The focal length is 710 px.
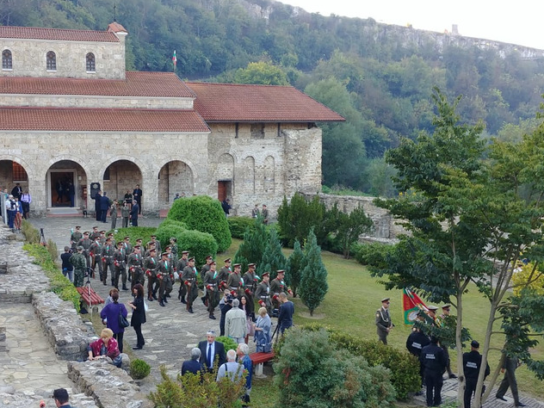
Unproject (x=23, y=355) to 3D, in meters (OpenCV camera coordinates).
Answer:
(-3.81, 2.32, 10.67)

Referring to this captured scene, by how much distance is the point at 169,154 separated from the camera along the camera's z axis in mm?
30744

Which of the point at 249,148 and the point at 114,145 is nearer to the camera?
the point at 114,145

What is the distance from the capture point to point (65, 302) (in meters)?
12.8

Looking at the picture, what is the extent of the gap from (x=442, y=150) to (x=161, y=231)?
12.5 meters

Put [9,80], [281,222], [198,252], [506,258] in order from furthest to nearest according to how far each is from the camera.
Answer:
1. [9,80]
2. [281,222]
3. [198,252]
4. [506,258]

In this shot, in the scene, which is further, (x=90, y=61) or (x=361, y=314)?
(x=90, y=61)

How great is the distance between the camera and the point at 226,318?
1215cm

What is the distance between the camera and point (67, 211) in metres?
30.4

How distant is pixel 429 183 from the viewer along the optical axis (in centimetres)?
1045

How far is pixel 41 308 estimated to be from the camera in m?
12.3

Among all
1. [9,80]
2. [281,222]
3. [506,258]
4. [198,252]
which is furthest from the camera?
[9,80]

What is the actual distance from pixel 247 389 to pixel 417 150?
13.8ft

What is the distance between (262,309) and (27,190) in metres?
20.2

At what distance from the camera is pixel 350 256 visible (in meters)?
26.5

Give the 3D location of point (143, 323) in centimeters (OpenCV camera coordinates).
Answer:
(-241, 223, 1316)

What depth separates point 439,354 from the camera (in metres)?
11.0

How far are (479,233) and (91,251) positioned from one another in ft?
37.4

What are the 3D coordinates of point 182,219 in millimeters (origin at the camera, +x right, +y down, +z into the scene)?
(-2905, 518, 23071)

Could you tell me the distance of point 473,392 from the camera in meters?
11.2

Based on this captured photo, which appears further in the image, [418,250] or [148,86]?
[148,86]

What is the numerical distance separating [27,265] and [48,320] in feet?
15.8

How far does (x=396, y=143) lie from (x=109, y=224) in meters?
56.3
